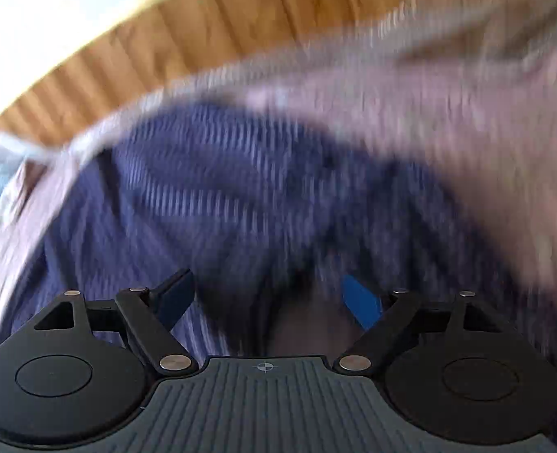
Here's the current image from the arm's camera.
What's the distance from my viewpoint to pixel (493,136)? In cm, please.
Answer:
About 19.8 centimetres.
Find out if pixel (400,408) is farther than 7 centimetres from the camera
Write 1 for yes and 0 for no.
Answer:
0
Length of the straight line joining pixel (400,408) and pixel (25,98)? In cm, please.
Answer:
About 89.3 centimetres.
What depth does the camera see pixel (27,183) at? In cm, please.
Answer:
About 41.8 centimetres.
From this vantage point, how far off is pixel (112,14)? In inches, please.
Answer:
About 16.2 inches.
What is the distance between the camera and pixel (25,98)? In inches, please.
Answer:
About 20.6 inches.
